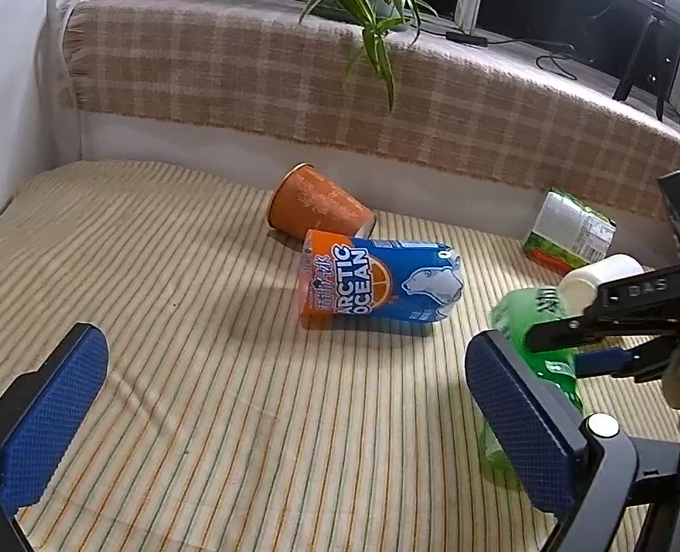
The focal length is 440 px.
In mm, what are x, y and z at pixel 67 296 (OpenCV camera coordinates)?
(-204, 22, 286)

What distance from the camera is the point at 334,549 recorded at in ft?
0.660

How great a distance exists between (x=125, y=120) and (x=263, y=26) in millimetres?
201

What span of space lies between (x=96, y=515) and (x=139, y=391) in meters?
0.090

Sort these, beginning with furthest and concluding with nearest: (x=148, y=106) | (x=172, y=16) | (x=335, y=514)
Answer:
(x=148, y=106) > (x=172, y=16) > (x=335, y=514)

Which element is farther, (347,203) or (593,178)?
(593,178)

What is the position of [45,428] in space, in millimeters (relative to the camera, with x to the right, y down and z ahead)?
(-60, 35, 73)

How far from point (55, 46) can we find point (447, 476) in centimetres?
56.2

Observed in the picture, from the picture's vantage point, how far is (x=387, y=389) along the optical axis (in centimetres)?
30.0

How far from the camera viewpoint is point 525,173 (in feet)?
1.609

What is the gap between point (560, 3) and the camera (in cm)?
99.4

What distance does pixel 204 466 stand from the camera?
0.223m

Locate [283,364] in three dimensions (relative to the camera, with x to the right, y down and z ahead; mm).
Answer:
(-38, 62, 297)

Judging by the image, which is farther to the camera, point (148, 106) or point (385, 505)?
point (148, 106)

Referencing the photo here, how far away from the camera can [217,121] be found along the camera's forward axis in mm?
451

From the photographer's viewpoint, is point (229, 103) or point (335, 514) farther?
point (229, 103)

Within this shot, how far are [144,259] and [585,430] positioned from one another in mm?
346

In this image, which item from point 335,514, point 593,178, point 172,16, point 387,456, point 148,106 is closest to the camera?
point 335,514

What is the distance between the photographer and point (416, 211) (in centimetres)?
52.3

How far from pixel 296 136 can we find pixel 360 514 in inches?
14.94

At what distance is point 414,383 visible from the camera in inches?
12.14

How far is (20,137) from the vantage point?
0.385m

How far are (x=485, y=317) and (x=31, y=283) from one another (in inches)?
15.35
